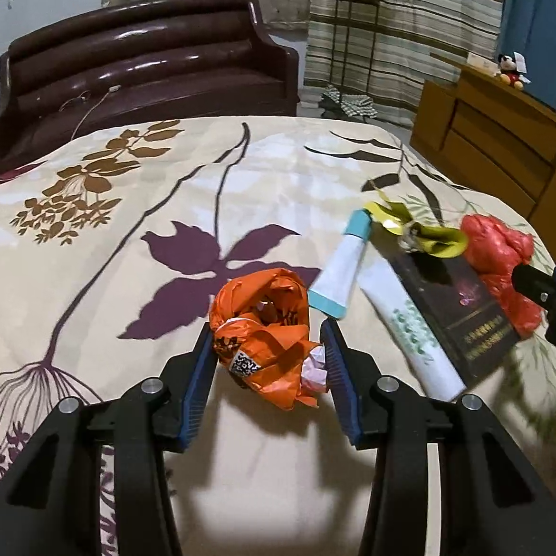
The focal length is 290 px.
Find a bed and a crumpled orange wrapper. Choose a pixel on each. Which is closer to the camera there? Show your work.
Bed: at (74, 233), depth ≈ 20.2 cm
Crumpled orange wrapper: at (264, 319), depth ≈ 11.1 cm
Compare the depths: 11.1 < 20.2
Closer: crumpled orange wrapper
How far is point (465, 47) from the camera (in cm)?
124.4
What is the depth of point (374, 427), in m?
0.061
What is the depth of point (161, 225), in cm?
20.8
